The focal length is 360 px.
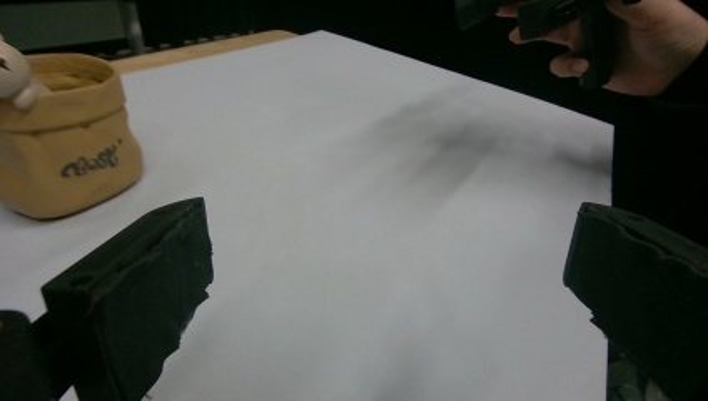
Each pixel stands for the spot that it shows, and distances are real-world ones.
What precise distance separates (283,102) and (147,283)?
0.359 m

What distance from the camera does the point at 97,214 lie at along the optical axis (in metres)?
0.229

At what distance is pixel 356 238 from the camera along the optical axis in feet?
0.812

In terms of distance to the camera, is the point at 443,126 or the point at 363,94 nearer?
the point at 443,126

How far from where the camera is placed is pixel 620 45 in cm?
30.2

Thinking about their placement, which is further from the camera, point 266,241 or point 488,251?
point 488,251

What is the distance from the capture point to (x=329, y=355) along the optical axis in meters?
0.178

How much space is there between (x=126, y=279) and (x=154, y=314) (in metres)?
0.011

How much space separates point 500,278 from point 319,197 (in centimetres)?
13.9

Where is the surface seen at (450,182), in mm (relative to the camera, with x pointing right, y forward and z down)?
(87, 321, -15)

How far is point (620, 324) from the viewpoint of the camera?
7.0cm

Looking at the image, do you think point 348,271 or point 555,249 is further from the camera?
point 555,249

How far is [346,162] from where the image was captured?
32.1cm

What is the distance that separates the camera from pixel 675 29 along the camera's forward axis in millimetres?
267

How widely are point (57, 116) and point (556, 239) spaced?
1.108ft

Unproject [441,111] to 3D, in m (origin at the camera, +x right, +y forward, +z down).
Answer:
(0.111, 0.449, -0.110)

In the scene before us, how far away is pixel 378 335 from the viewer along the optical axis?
19.0 cm
